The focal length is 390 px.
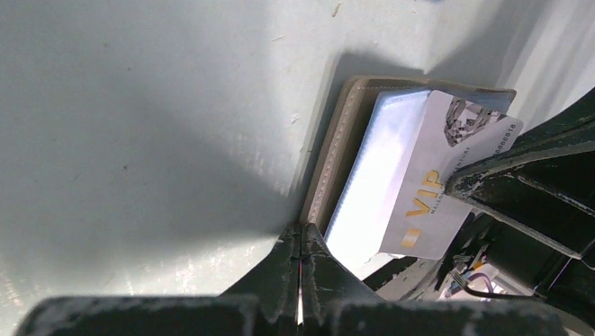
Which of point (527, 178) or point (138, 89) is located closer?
point (138, 89)

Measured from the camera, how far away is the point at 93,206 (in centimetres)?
8.8

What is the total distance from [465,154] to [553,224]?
0.06 metres

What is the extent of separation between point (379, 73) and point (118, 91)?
0.302 feet

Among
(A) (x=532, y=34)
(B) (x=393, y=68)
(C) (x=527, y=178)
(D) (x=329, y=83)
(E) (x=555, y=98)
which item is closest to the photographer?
(D) (x=329, y=83)

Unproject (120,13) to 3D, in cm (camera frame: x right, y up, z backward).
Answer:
(-3.3, 2.9, -7.4)

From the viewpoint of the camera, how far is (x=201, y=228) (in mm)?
116

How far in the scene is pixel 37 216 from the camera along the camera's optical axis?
0.08 meters

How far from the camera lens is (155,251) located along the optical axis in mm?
108

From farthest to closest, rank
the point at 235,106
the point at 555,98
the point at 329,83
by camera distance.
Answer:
the point at 555,98 > the point at 329,83 > the point at 235,106

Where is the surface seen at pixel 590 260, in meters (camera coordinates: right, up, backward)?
(0.145, -0.046, -0.185)

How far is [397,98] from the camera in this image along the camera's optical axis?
0.471ft

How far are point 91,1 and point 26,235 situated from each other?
50 millimetres

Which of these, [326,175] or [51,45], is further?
[326,175]

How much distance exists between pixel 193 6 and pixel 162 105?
22 millimetres

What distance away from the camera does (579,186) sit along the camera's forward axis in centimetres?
18.6

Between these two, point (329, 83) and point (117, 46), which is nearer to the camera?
point (117, 46)

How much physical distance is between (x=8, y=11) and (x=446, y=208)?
188 millimetres

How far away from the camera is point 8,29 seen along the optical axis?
0.209 feet

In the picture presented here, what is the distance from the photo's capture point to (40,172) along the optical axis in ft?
0.25

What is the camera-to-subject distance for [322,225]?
156 mm

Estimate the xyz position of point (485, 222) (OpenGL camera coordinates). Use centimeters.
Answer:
(18.8, -5.5, -38.0)

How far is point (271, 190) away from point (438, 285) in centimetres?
31.4
